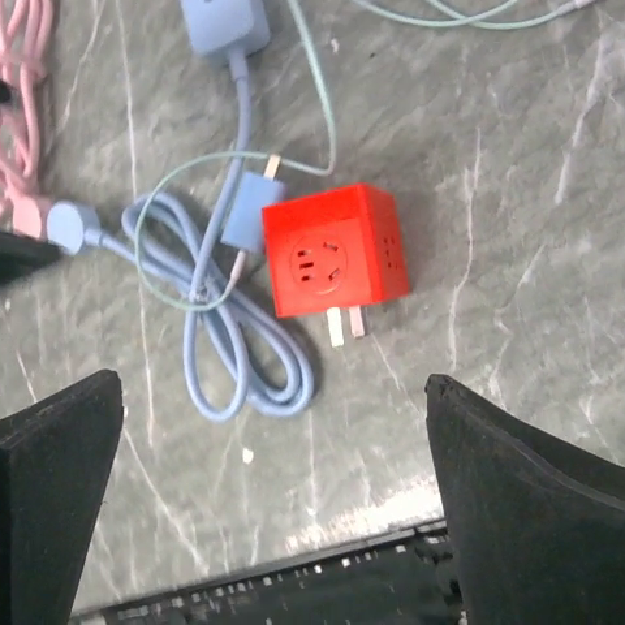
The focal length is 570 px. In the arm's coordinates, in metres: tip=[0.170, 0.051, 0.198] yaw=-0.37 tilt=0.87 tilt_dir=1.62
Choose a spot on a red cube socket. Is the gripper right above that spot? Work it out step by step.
Red cube socket: at (330, 231)
Where the gripper would land: (431, 314)
Gap right in the picture: about -0.038 m
Gap up in the picture: about 0.045 m
Picture right, in the arm's axes = (cos(yaw), sin(yaw)) = (cos(-0.37), sin(-0.37)) = (0.932, -0.362)
Picture up, in the arm's axes = (-sin(yaw), cos(yaw)) = (0.362, 0.932)
Move = gap right * picture right + gap up * picture up = -0.038 * (0.932, -0.362) + 0.045 * (0.362, 0.932) = (-0.019, 0.056) m
Goal = tip + move = (0.170, 0.051) + (-0.019, 0.056) = (0.151, 0.107) m
Distance to move = sqrt((-0.019)^2 + 0.056^2) = 0.059 m
Lined up (within 0.02 m)? 0.059 >= 0.02, so no
